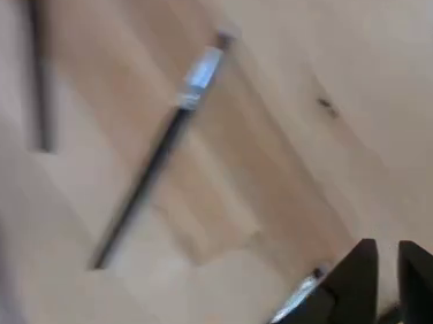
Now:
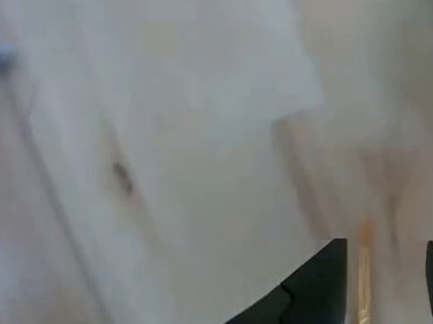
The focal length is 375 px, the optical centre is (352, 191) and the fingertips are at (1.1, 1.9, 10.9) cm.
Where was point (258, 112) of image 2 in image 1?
[427, 22]
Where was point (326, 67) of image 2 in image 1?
out of view
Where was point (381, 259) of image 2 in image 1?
out of view
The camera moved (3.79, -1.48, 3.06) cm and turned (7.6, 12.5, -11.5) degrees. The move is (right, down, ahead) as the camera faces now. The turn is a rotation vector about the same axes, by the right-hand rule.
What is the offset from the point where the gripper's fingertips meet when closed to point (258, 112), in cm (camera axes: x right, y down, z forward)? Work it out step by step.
Match in image 1: (427, 22)
Lens distortion: small
With the camera's turn undone = (427, 22) rotated by (-7.6, -12.5, 11.5) degrees = (368, 91)
Parallax in x = 368 - 258 = 110 px
Pixels from centre = 368 - 352 = 16 px
Depth = (focal length · move right - pixels from centre · move ahead) / parallax = (375 · 3.79 - 16 · 3.06) / 110 = (1421.25 - 48.96) / 110 = 1372.29 / 110 = 12.5 cm
Right of the camera = (x - centre x) · depth / focal length = (258 - 352) · 12.5 / 375 = -3.1 cm
Down from the camera = (y - centre y) · depth / focal length = (112 - 191) · 12.5 / 375 = -2.6 cm
Offset = (right, down, depth) - fingertips = (-3.1, -2.6, 12.5) - (1.1, 1.9, 10.9) = (-4.2, -4.5, 1.6) cm
Between the fingers? no
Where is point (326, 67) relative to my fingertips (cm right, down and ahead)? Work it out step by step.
Match in image 1: out of view, so can't triangulate
Depth by eye ≈ 12.4 cm
Right of the camera = (x - centre x) · depth / focal length = (326 - 352) · 12.4 / 375 = -0.9 cm
Down from the camera = (y - centre y) · depth / focal length = (67 - 191) · 12.4 / 375 = -4.1 cm
Offset = (right, down, depth) - fingertips = (-0.9, -4.1, 12.4) - (1.1, 1.9, 10.9) = (-2.0, -6.0, 1.5) cm
Between the fingers? no
